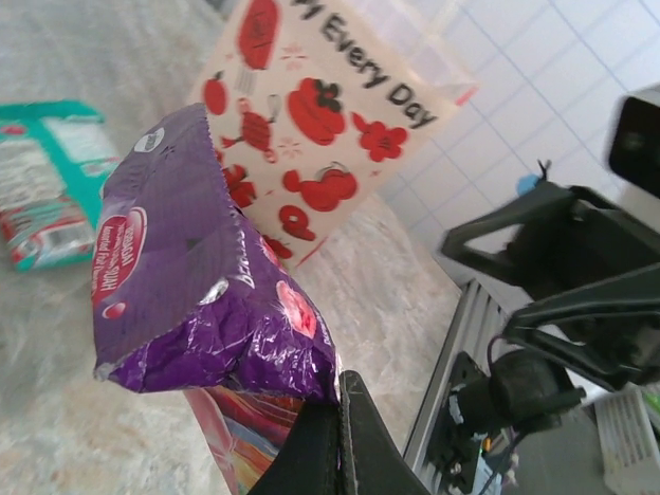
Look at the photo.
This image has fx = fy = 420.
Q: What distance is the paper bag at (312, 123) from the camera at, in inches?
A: ~14.1 in
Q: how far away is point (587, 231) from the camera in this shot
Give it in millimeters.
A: ~220 mm
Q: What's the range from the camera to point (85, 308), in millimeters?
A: ~325 mm
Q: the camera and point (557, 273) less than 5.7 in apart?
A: no
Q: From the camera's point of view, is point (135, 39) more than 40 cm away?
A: yes
